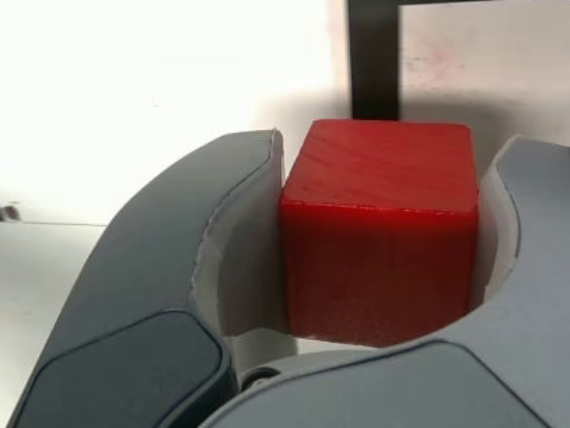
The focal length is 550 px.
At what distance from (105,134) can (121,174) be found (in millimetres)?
19

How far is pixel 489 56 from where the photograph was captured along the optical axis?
0.179m

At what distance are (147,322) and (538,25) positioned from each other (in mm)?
157

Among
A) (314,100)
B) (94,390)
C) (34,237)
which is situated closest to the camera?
(94,390)

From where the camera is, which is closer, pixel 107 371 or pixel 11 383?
pixel 107 371

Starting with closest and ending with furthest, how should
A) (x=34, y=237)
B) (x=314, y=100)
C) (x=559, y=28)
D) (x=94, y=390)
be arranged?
(x=94, y=390), (x=559, y=28), (x=314, y=100), (x=34, y=237)

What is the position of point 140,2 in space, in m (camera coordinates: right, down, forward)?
(-0.052, -0.076, 0.191)

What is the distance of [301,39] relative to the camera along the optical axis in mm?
188

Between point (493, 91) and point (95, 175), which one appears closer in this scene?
point (493, 91)

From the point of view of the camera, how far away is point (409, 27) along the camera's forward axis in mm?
179

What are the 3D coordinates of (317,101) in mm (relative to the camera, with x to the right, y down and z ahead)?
(12, -42, 200)

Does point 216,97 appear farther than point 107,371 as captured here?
Yes

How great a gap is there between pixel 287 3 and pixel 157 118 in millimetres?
70

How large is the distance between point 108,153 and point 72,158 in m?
0.018

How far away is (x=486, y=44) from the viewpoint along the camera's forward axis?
177 mm

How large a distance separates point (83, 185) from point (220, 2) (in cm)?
10.7

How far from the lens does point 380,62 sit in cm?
18.7

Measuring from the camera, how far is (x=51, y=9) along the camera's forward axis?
19.9cm

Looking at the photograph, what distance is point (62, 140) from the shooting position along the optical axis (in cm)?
23.1

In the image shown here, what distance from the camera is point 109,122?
22.2 cm

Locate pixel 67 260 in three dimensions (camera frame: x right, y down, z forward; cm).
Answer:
(-10.7, 2.3, 27.0)

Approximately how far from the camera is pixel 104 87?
0.699 ft
